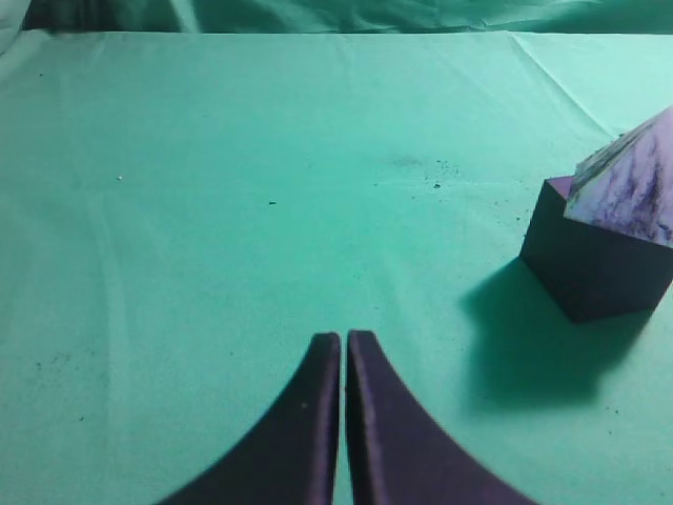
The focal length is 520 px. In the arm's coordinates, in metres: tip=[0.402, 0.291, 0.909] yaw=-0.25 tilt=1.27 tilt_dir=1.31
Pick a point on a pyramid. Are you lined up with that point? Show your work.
Pyramid: pixel (623, 184)
Where the gripper would land, going straight down: below the image
Error right in the image ≈ 0.139 m
Error up in the image ≈ 0.143 m
Image right, in the arm's axes = (cos(yaw), sin(yaw)) = (cos(-0.25), sin(-0.25)) = (0.969, -0.247)
Image up, in the arm's axes = (-sin(yaw), cos(yaw)) = (0.247, 0.969)
Move = error right × image right + error up × image up = 0.139 × (0.969, -0.247) + 0.143 × (0.247, 0.969) = (0.170, 0.104) m
Target = tip + move = (0.402, 0.291) + (0.170, 0.104) = (0.572, 0.395) m
Length of the move = √(0.170² + 0.104²) = 0.199 m
Lined up (within 0.02 m)? 0.199 ≥ 0.02, so no
